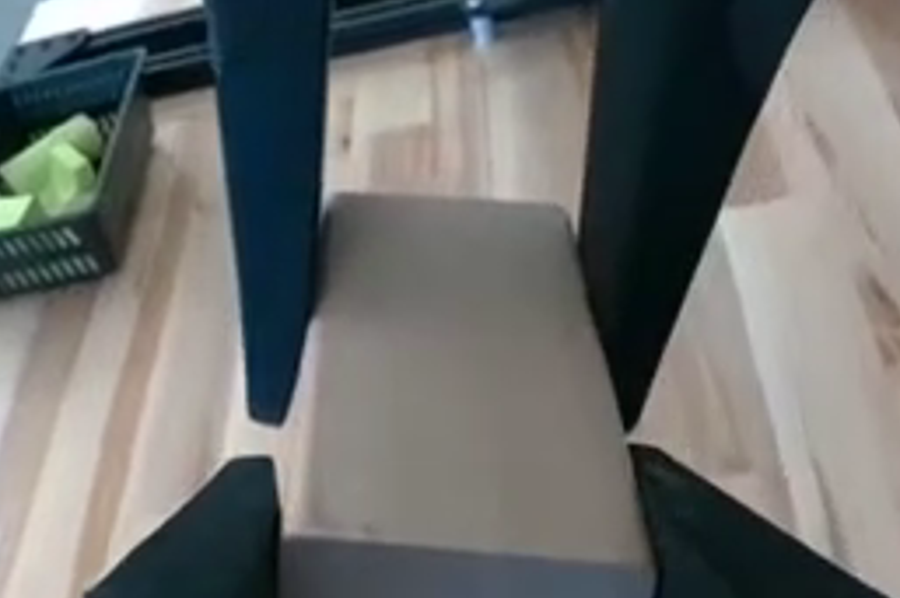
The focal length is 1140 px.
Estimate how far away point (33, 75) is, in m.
0.680
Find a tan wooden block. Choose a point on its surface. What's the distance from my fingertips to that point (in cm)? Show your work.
Where the fingertips would meet: pixel (442, 517), depth ≈ 11.0 cm
Tan wooden block: pixel (464, 540), depth ≈ 9.0 cm
Ahead = object depth - fingertip depth = 9.0 - 11.0 = -2.0 cm
Right of the fingertips ≈ 0.0 cm
Down from the fingertips ≈ -0.1 cm
Total distance = √(ahead² + right² + down²) = √((-2.0)² + 0.0² + (-0.1)²) = 2.0 cm
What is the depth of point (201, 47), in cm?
71.8
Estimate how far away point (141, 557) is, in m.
0.082
